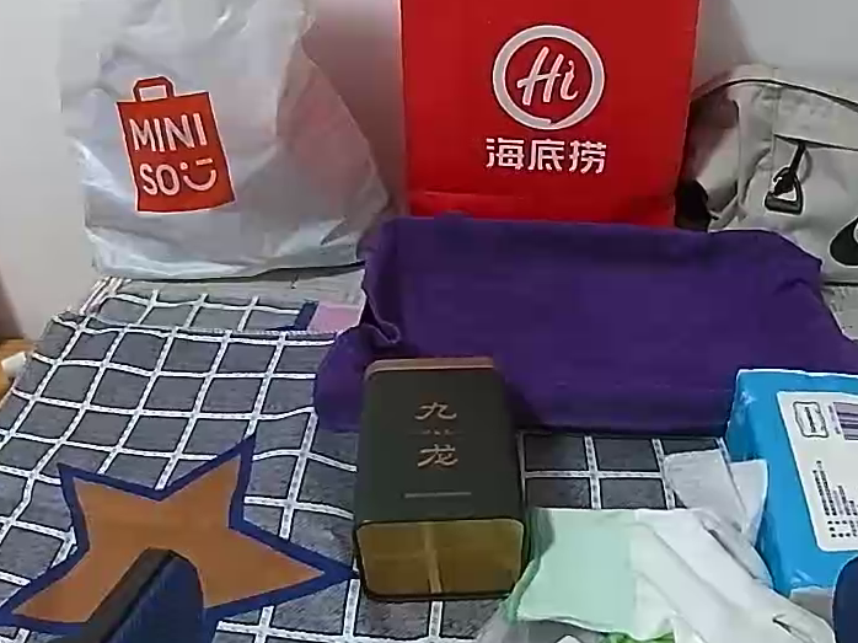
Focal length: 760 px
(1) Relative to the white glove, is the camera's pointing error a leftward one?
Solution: Yes.
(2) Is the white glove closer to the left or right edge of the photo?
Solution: Right.
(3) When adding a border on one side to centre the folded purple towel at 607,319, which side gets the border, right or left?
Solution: Right.
